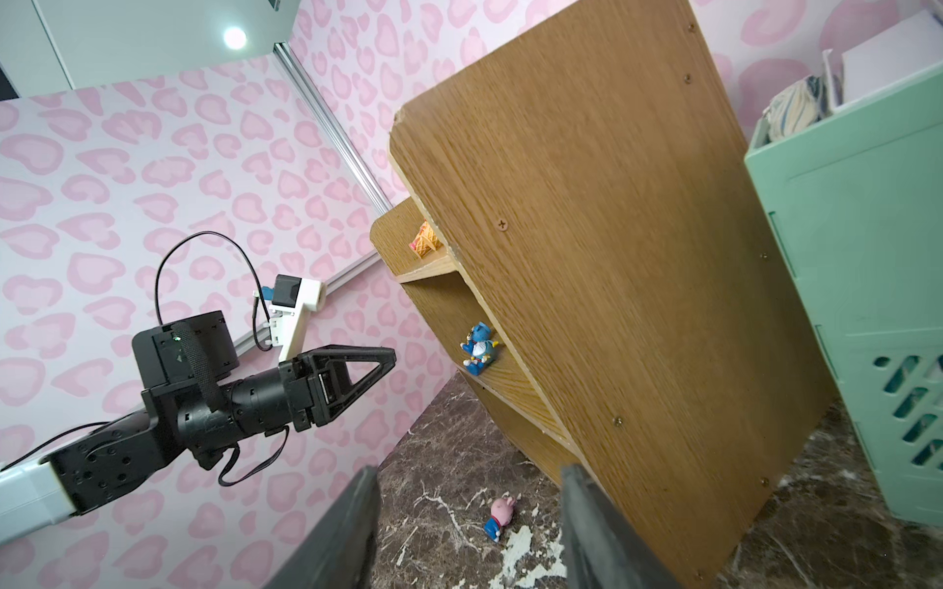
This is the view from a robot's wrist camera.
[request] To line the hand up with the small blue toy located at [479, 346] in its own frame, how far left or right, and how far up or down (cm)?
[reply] Right by 1.2 centimeters; down by 16.8 centimeters.
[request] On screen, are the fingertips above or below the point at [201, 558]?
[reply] Above.
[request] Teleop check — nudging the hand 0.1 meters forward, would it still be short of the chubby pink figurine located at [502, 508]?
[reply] Yes.
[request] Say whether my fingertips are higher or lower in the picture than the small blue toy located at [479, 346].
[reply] Lower.
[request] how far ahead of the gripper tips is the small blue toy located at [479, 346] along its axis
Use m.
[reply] 0.308 meters.
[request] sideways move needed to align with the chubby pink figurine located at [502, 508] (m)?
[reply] Right by 0.042 meters.
